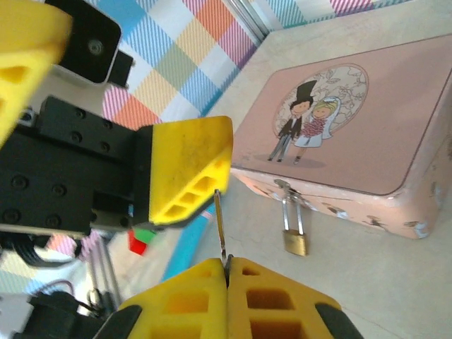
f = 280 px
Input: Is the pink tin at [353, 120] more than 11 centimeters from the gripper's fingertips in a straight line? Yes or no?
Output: yes
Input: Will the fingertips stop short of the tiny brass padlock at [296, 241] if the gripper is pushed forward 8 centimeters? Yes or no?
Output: yes
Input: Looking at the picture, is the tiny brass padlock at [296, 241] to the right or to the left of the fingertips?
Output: right
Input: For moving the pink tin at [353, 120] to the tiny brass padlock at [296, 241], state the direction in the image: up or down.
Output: down
